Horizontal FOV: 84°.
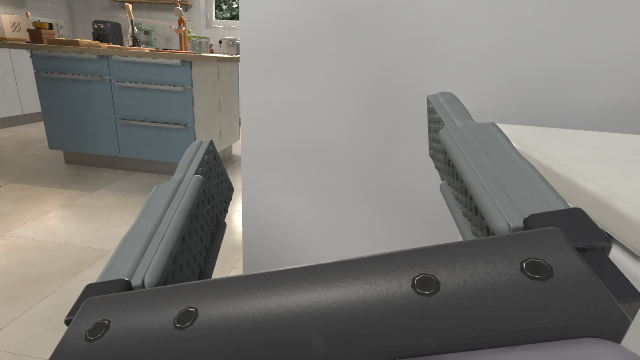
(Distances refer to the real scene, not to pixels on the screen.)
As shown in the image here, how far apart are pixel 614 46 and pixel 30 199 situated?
108.43 inches

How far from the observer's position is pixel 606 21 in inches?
19.13

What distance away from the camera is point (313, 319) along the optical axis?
59 mm

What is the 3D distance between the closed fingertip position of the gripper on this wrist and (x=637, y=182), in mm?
242

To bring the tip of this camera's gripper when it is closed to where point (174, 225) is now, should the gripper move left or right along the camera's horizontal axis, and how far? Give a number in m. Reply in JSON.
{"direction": "left", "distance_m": 0.045}

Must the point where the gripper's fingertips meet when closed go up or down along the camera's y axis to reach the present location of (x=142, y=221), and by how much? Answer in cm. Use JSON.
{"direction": "down", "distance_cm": 2.7}

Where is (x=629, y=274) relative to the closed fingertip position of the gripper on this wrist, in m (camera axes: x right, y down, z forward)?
(0.164, 0.065, 0.037)

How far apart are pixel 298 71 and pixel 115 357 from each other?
1.797 ft

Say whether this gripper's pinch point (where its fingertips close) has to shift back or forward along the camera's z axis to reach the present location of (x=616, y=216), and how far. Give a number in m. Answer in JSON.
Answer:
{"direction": "forward", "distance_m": 0.054}

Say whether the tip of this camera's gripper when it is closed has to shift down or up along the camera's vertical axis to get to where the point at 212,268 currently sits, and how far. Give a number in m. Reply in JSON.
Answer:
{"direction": "down", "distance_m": 0.045}

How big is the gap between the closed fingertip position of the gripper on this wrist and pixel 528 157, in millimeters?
260

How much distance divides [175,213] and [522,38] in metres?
0.560

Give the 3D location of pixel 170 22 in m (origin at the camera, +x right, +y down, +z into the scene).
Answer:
(-2.056, -2.166, 4.886)

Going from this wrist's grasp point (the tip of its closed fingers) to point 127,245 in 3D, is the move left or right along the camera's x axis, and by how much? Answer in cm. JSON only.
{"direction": "left", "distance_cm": 5.6}

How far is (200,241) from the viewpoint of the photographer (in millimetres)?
124

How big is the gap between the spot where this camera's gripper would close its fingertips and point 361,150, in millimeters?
448

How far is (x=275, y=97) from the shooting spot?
58.8 cm

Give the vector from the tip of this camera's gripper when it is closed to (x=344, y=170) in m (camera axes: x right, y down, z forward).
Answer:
(0.041, -0.002, 0.457)

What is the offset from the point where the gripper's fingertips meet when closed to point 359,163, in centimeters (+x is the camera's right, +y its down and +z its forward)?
(6.6, -1.3, 44.9)

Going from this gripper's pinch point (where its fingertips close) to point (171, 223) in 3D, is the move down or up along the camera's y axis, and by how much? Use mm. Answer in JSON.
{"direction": "down", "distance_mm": 28}
